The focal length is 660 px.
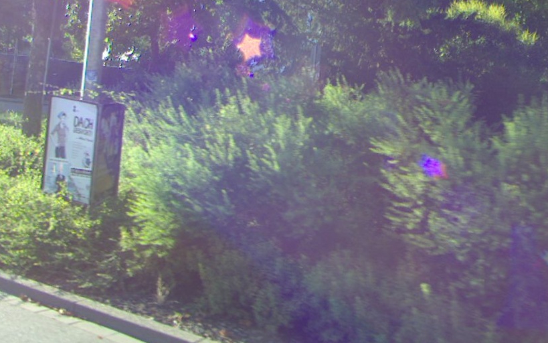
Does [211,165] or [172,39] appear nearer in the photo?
[211,165]

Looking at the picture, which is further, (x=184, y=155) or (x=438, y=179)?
(x=184, y=155)

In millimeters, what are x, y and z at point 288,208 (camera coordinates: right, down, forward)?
(110, 246, 4745)

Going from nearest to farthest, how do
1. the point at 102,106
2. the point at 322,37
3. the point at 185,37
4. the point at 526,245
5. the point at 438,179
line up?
the point at 526,245 < the point at 438,179 < the point at 102,106 < the point at 185,37 < the point at 322,37

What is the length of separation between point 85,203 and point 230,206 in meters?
1.82

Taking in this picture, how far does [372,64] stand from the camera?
21440mm

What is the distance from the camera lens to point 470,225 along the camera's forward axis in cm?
365

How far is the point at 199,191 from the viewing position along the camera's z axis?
15.4 ft

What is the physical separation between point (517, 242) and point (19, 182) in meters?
5.19

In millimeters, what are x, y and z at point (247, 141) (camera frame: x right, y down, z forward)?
(-187, -220, 4944)

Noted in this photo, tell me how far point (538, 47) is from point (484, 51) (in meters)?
8.07

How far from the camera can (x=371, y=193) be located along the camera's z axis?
232 inches

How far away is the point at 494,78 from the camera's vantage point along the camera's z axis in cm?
2541

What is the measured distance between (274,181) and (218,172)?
46cm

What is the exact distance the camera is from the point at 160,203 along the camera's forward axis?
4798 mm

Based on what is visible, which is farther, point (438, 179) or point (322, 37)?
point (322, 37)

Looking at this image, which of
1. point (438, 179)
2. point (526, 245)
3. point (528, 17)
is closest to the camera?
point (526, 245)

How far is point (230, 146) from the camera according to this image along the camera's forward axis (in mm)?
4834

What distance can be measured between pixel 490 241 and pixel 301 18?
2198 cm

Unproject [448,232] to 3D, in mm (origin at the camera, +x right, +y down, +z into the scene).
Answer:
(999, 337, 3751)

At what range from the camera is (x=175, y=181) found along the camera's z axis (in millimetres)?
4848

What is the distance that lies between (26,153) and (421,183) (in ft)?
20.1

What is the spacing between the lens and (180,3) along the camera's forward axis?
61.4 ft
